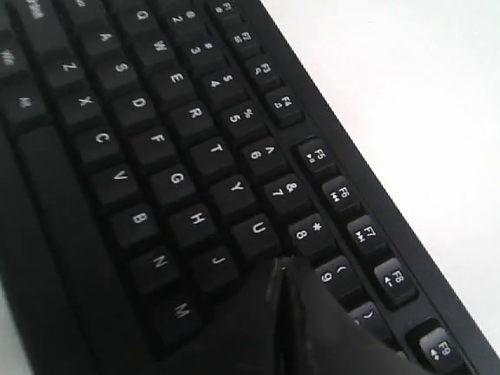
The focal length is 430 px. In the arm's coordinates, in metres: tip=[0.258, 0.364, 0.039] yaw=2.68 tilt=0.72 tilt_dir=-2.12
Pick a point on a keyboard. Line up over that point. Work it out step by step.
Keyboard: pixel (176, 154)
Where the gripper would land: (272, 319)
Error right in the image ≈ -0.039 m
Error up in the image ≈ 0.063 m
Image right, in the arm's axes = (cos(yaw), sin(yaw)) = (cos(2.68), sin(2.68)) = (-0.895, 0.445)
Image up, in the arm's axes = (-sin(yaw), cos(yaw)) = (-0.445, -0.895)
Move = error right × image right + error up × image up = -0.039 × (-0.895, 0.445) + 0.063 × (-0.445, -0.895) = (0.007, -0.074) m
Goal = tip + move = (0.258, 0.364) + (0.007, -0.074) = (0.265, 0.290) m
Length of the move = √(0.007² + (-0.074)²) = 0.074 m
Already lined up (within 0.02 m)? 0.074 ≥ 0.02, so no
